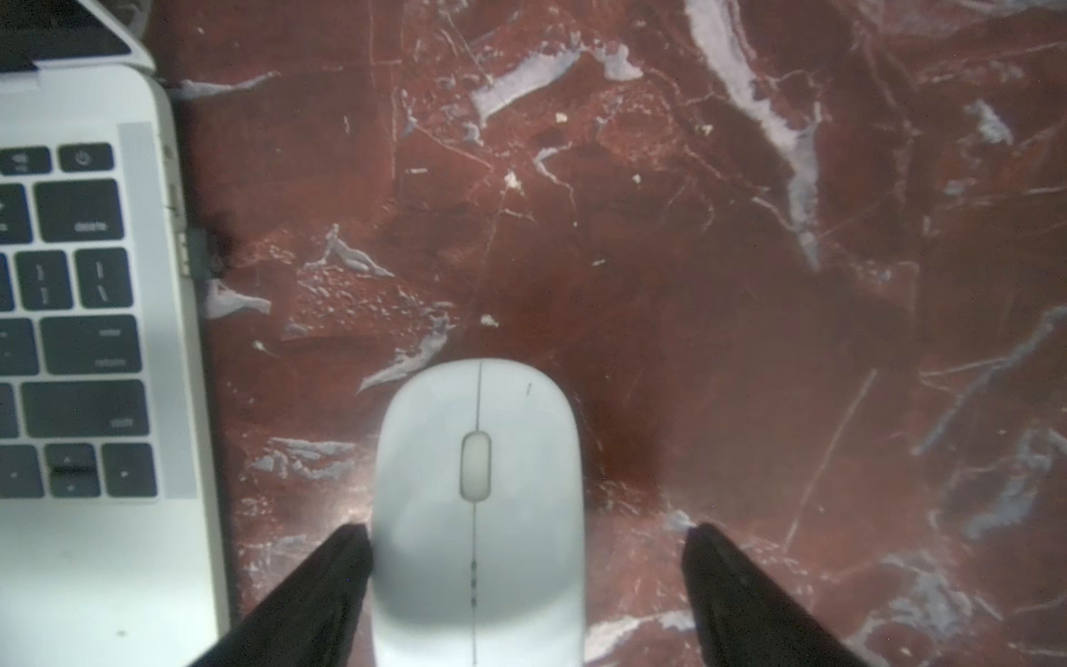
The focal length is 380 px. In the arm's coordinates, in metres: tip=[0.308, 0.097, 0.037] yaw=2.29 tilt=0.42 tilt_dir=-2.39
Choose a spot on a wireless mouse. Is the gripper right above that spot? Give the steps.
Wireless mouse: at (478, 490)
Going straight down, the gripper lands at: (526, 542)
Offset right in the image ≈ -0.012 m
Offset up in the image ≈ 0.012 m
Image right, in the arm's axes = (cos(yaw), sin(yaw)) = (cos(2.29), sin(2.29)) = (-0.659, 0.752)
Image up, in the arm's axes = (-sin(yaw), cos(yaw)) = (-0.752, -0.659)
Move = offset right · image right + offset up · image up = -0.012 · (-0.659, 0.752) + 0.012 · (-0.752, -0.659) = (-0.001, -0.017) m
Target = tip + move = (0.308, 0.097) + (-0.001, -0.017) = (0.307, 0.080) m
Length of the move = √((-0.001)² + (-0.017)²) = 0.017 m
Lined up (within 0.02 m)? 0.017 < 0.02, so yes
